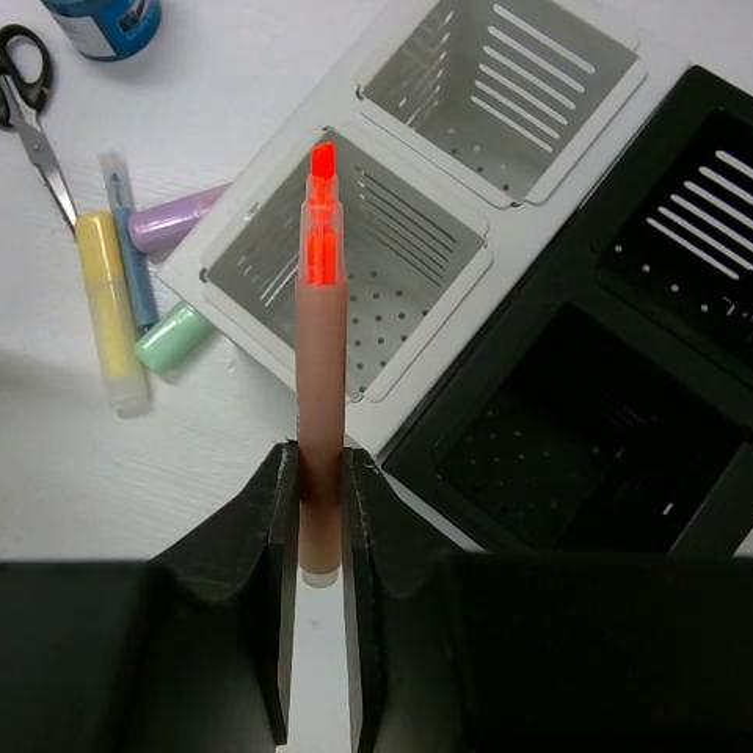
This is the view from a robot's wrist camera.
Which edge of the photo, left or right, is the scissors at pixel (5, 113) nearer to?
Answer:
left
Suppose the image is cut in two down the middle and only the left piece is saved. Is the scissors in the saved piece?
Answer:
yes
